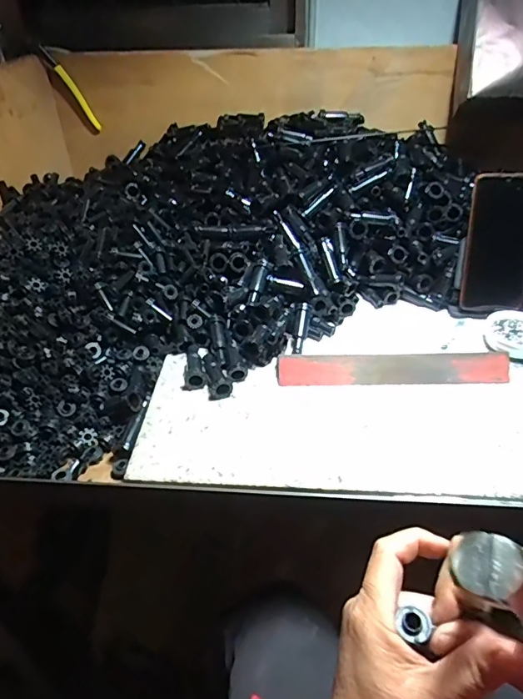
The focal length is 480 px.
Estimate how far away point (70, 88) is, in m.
0.78
